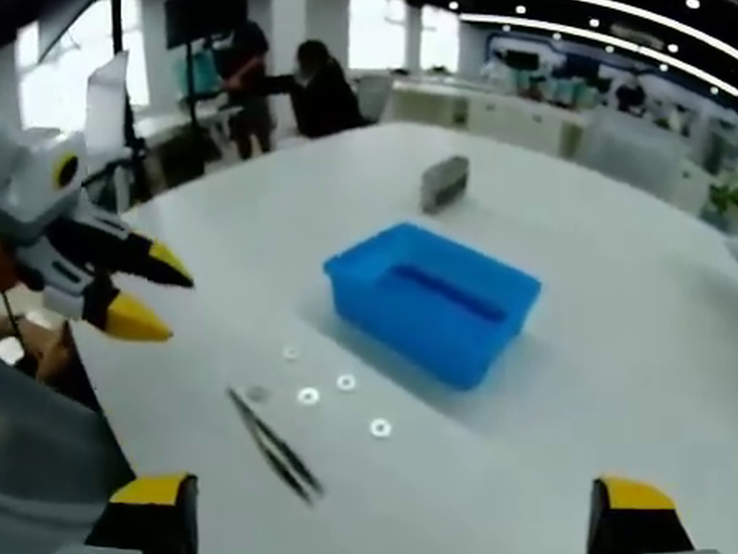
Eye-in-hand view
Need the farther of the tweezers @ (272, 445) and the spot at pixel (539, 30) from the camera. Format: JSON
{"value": "spot at pixel (539, 30)"}
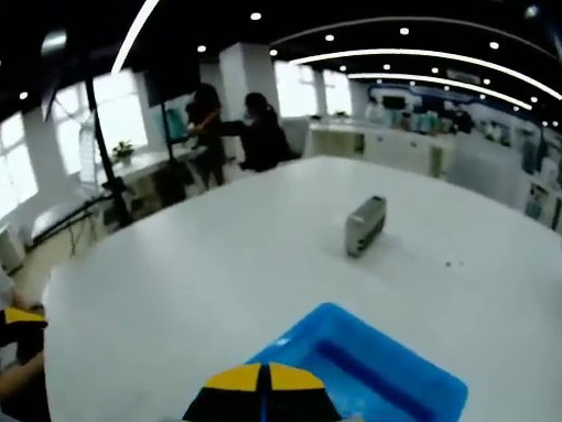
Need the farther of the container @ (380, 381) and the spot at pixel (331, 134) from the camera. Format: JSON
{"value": "spot at pixel (331, 134)"}
